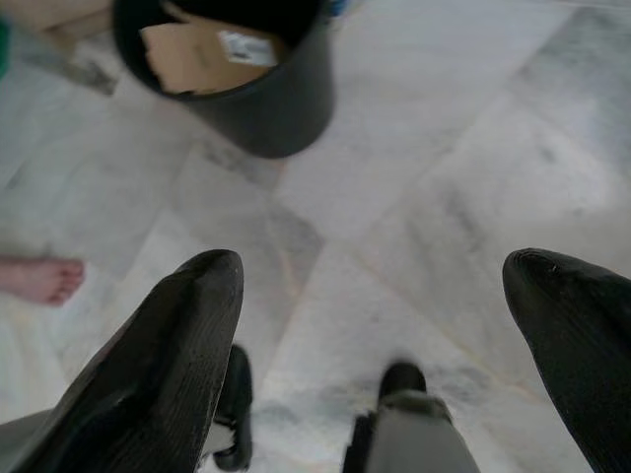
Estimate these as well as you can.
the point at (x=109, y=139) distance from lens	85 cm.
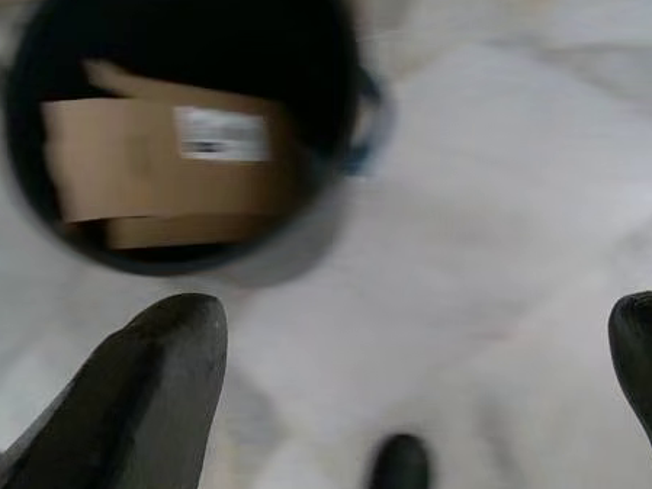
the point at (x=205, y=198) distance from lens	57 cm.
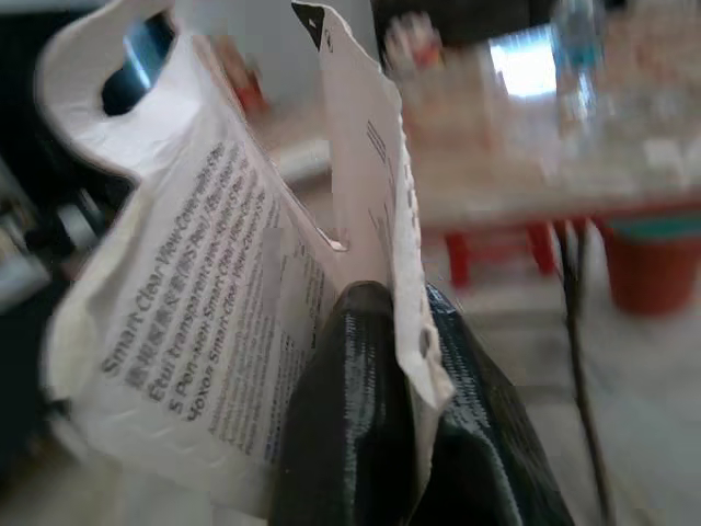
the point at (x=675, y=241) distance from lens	101 cm.
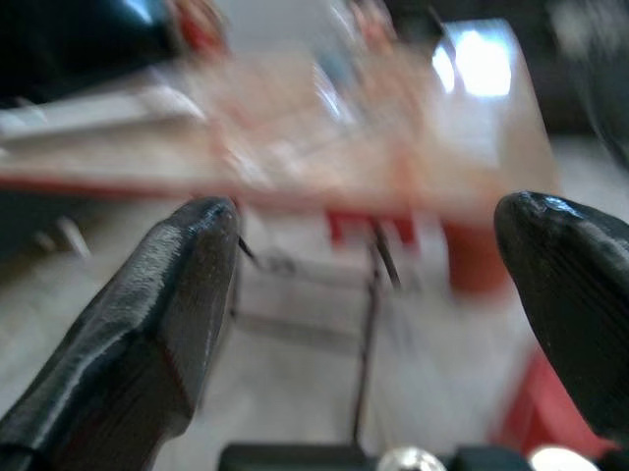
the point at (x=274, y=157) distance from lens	46 cm.
